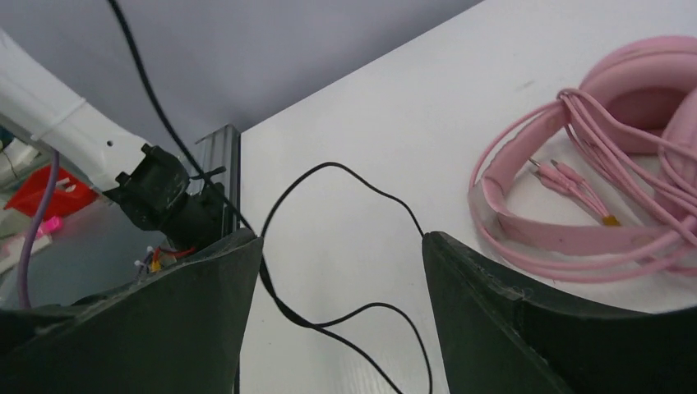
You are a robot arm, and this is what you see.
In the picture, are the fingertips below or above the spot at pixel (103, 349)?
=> Above.
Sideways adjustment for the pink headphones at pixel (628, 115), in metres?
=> 0.239 m right.
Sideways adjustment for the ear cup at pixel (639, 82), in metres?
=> 0.226 m right.
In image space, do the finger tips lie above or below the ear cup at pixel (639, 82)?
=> Below.
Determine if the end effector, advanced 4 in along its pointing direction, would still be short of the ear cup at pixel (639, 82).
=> Yes.
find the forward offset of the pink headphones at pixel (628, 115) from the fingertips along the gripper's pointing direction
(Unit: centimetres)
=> 15.9 cm.
